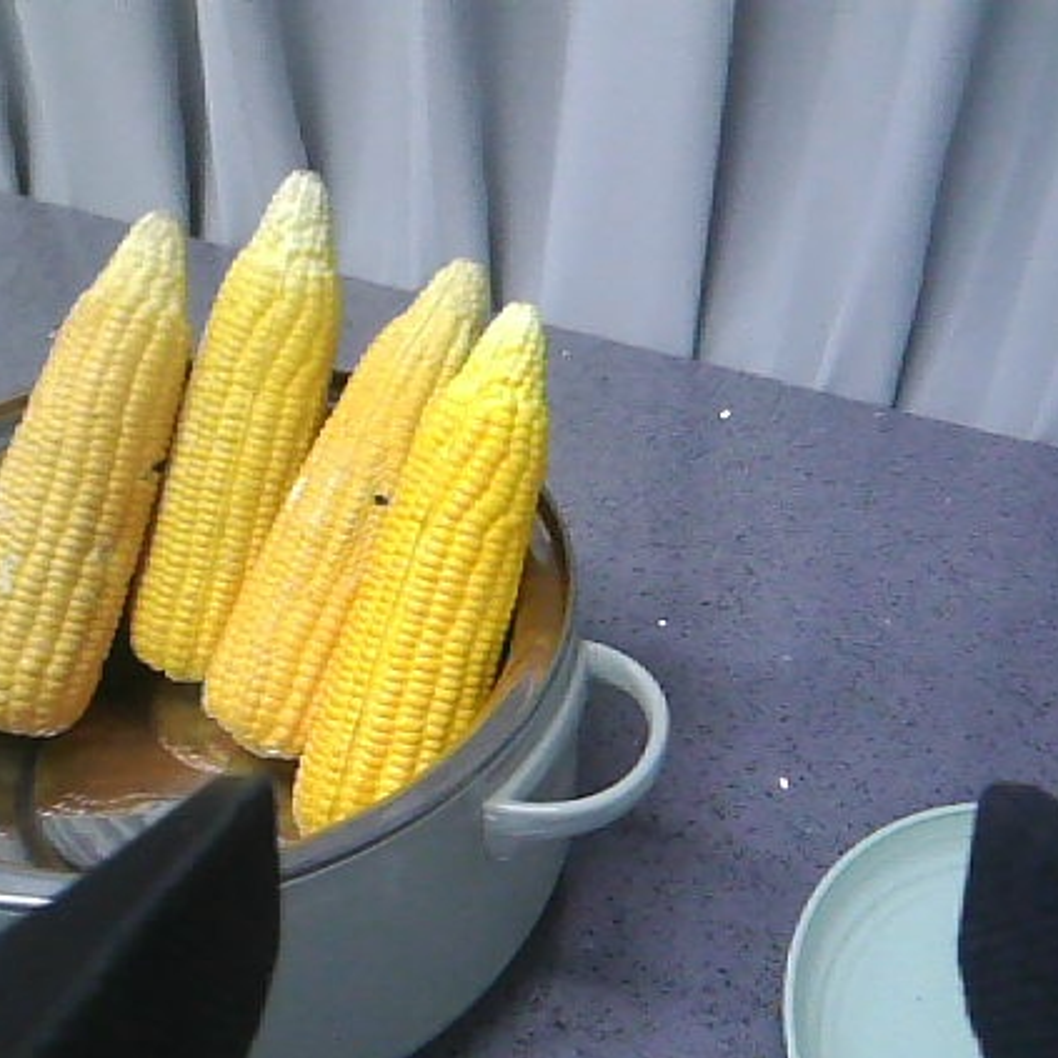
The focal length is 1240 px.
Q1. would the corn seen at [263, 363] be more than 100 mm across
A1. no

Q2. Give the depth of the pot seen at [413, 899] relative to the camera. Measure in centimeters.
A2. approximately 33.8 cm

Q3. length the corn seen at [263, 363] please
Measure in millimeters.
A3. approximately 181 mm

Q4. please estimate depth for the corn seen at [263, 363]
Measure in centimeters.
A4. approximately 42.1 cm

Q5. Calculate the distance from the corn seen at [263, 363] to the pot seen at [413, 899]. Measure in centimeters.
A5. approximately 19.1 cm

